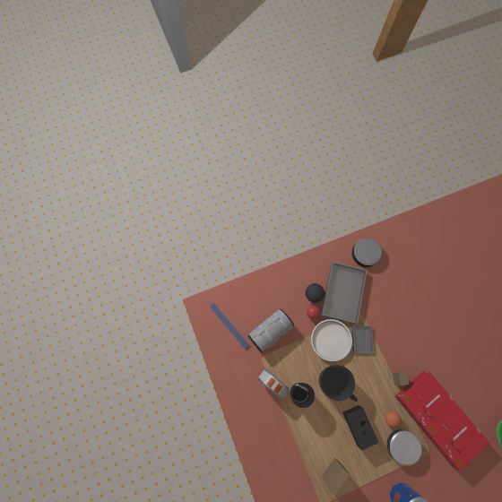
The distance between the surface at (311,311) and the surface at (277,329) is 11.6 centimeters.
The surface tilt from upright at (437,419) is 90°.
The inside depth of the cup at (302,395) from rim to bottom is 8.2 centimeters.
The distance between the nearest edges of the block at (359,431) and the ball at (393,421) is 4.6 centimeters.
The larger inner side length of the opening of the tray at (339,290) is 15.6 centimeters.
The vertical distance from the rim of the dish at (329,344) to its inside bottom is 1.4 centimeters.
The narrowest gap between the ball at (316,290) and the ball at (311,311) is 0.8 centimeters.
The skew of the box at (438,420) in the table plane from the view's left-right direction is 52°.
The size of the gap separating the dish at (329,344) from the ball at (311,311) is 1.4 centimeters.
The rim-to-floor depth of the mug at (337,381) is 7.8 centimeters.
